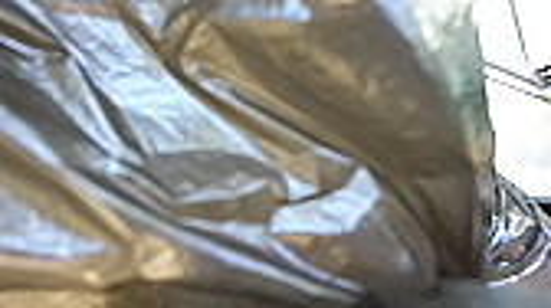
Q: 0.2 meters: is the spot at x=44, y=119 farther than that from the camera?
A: No.
